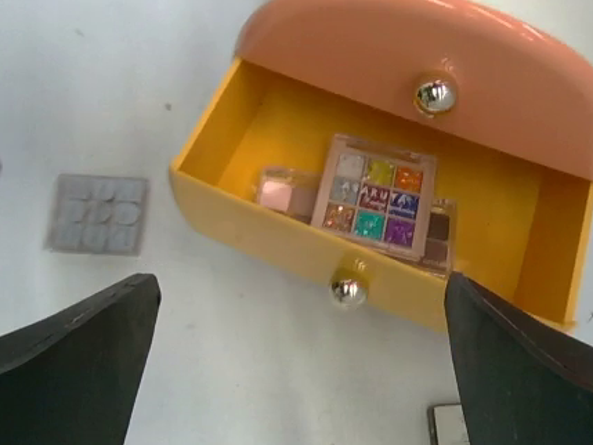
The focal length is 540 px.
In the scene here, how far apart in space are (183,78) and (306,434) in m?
0.333

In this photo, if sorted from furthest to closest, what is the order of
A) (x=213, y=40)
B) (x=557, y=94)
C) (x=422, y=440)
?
(x=213, y=40)
(x=422, y=440)
(x=557, y=94)

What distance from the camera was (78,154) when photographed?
0.476 m

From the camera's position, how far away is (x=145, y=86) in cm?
50.7

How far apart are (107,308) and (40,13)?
51.3cm

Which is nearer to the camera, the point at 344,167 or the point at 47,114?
the point at 344,167

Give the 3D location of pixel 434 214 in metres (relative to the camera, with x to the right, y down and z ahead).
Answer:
(0.091, -0.005, 0.352)

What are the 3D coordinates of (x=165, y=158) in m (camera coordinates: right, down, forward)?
(-0.114, -0.056, 0.479)

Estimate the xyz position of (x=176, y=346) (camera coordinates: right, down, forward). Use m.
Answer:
(-0.091, 0.094, 0.416)

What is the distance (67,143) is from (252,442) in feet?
0.974

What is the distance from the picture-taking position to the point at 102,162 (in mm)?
474

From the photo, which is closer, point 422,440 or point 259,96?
point 259,96

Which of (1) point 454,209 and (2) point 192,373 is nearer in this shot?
(1) point 454,209

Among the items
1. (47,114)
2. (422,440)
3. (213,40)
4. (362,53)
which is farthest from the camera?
(213,40)

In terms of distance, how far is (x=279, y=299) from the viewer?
1.427 ft

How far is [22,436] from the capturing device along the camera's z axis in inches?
3.37

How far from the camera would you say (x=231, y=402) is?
0.402m

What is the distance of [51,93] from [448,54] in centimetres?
38.3

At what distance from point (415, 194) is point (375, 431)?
0.183 meters

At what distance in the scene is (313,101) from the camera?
380mm

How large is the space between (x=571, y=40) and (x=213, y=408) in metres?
0.329

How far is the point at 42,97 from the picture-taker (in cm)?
49.7

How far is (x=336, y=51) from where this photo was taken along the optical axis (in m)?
0.278
